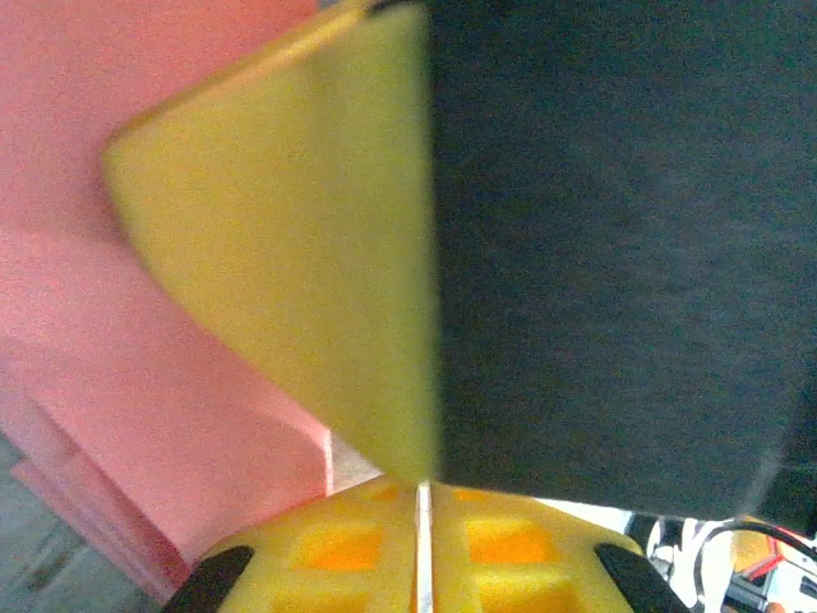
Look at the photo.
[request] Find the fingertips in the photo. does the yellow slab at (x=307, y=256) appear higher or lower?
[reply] higher
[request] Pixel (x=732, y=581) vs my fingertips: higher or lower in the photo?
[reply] lower
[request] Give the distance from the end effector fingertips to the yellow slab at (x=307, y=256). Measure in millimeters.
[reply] 70 millimeters
